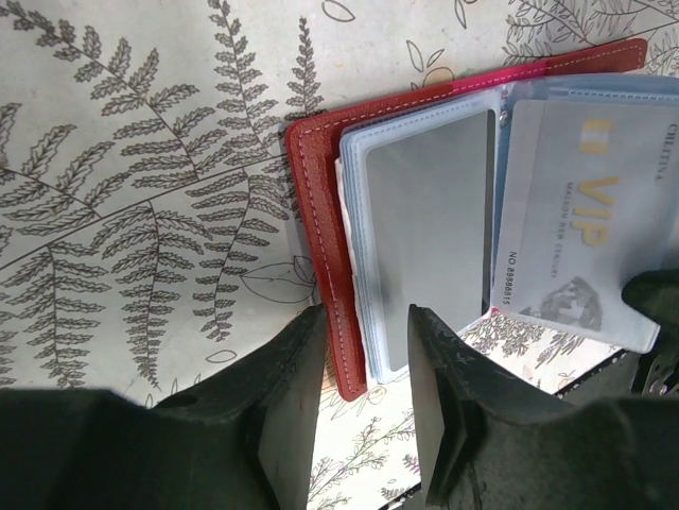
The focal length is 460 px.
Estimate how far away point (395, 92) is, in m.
0.139
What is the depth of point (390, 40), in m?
0.131
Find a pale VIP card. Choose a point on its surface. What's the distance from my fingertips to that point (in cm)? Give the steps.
Where the fingertips would meet: at (367, 317), depth ≈ 14.9 cm
Pale VIP card: at (595, 172), depth ≈ 15.4 cm
Forward = object depth - fingertip depth = 15.4 - 14.9 = 0.5 cm
Right of the fingertips ≈ 7.7 cm
Down from the fingertips ≈ -4.8 cm
Distance = √(forward² + right² + down²) = √(0.5² + 7.7² + (-4.8)²) = 9.1 cm
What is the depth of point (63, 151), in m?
0.100
